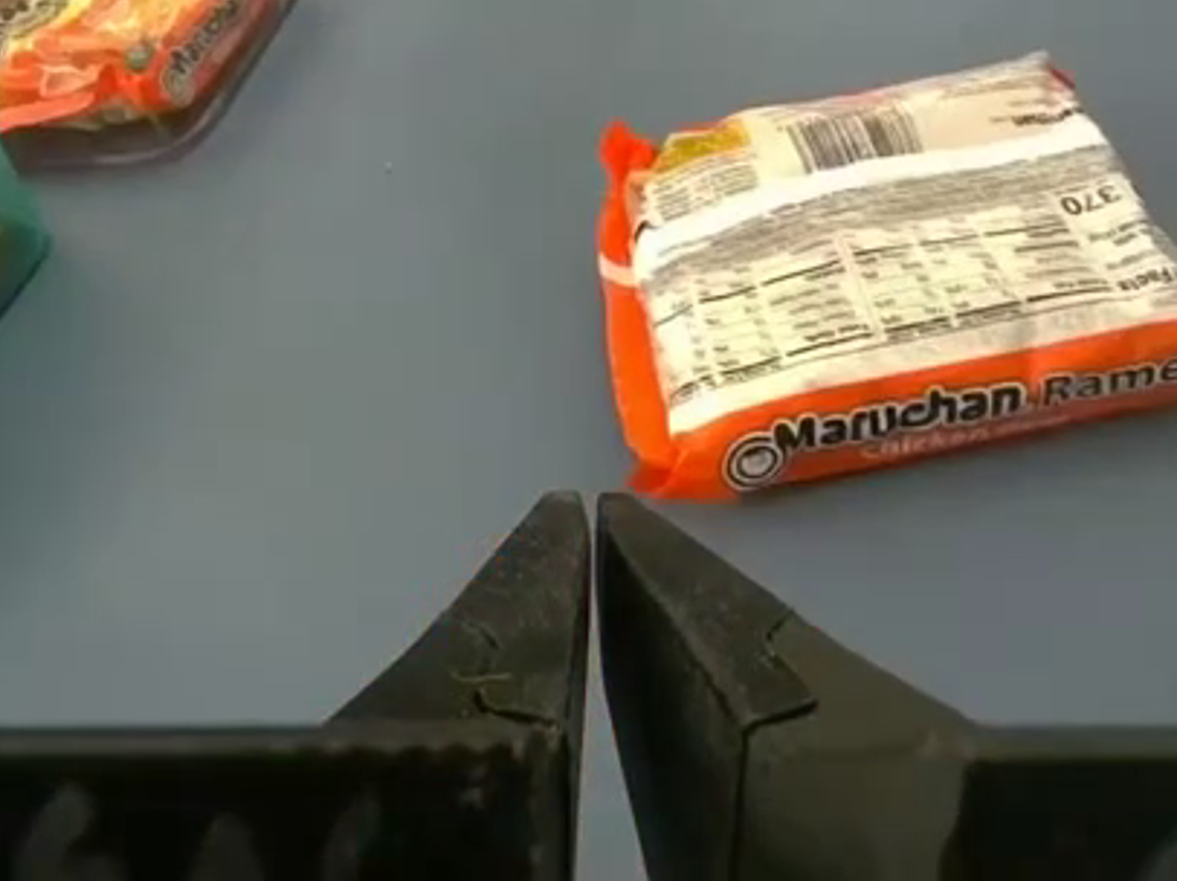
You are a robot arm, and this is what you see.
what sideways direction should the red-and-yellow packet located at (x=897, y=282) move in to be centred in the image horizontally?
left
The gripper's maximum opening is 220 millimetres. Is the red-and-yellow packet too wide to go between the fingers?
no
